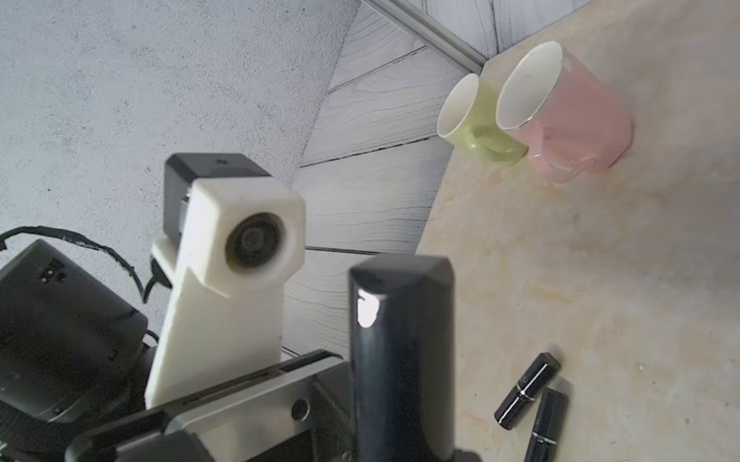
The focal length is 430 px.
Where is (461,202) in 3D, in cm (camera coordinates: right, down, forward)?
(13.6, -3.9, 62.2)

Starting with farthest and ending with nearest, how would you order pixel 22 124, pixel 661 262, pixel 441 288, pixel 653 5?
pixel 22 124 > pixel 653 5 > pixel 661 262 > pixel 441 288

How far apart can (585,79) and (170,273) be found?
0.342 metres

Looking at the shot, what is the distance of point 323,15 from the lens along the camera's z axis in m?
0.685

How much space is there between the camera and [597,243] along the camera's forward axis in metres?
0.378

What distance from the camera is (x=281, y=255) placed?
0.466 ft

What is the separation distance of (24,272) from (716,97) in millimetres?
449

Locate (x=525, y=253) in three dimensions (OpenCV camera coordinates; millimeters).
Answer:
(170, 23, 459)

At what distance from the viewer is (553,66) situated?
0.372 metres

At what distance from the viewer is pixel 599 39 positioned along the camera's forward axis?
0.475 metres

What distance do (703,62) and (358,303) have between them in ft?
1.371

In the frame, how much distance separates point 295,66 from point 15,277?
570mm

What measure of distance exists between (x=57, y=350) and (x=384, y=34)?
2.139 ft

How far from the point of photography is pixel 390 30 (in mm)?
713

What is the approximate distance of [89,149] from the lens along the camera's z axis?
604 mm

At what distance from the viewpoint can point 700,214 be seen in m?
0.305

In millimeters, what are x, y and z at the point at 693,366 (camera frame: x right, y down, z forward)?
(216, 84, 276)

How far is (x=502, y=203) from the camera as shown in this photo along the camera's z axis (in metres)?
0.526

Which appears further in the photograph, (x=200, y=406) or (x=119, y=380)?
(x=119, y=380)

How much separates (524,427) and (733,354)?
17.8 centimetres

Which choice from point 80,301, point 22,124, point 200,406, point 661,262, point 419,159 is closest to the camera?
point 200,406

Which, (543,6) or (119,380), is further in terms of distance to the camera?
(543,6)

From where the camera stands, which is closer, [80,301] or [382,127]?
[80,301]
